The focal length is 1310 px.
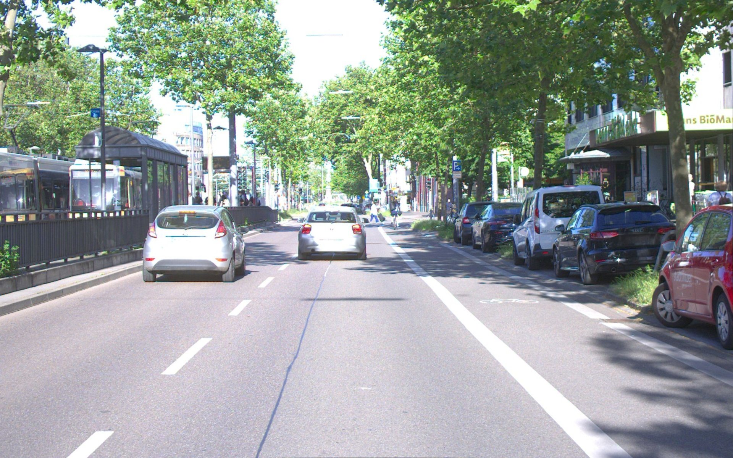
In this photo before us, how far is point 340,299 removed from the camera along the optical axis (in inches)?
773

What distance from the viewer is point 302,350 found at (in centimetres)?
1308

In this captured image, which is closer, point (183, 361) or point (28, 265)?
point (183, 361)

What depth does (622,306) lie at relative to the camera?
727 inches

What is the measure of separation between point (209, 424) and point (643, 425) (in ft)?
9.66

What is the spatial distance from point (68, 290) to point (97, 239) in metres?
5.60

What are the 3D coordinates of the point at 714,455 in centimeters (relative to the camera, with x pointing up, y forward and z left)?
(-136, 774, -207)

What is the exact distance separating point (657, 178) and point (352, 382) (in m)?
46.7

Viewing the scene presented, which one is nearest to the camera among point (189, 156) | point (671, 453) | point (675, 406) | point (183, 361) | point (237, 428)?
point (671, 453)

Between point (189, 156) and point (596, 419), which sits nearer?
point (596, 419)

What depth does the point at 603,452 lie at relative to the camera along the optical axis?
25.9 feet

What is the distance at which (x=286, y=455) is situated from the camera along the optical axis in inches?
306

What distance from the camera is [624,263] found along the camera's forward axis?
2238 centimetres

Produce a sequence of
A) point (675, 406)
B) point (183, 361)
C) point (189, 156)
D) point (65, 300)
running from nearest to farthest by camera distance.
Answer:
point (675, 406)
point (183, 361)
point (65, 300)
point (189, 156)

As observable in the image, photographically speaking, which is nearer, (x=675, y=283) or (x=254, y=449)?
(x=254, y=449)

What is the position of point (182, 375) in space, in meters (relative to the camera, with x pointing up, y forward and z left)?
(-1.29, 11.22, 1.55)

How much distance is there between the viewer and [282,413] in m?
9.31

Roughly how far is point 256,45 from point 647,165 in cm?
2393

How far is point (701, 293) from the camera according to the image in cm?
1437

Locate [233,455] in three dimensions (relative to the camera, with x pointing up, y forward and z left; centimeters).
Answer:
(-137, 779, 78)

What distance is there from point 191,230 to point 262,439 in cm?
1535

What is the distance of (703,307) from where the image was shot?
14.4 meters

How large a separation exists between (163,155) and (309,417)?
87.5ft
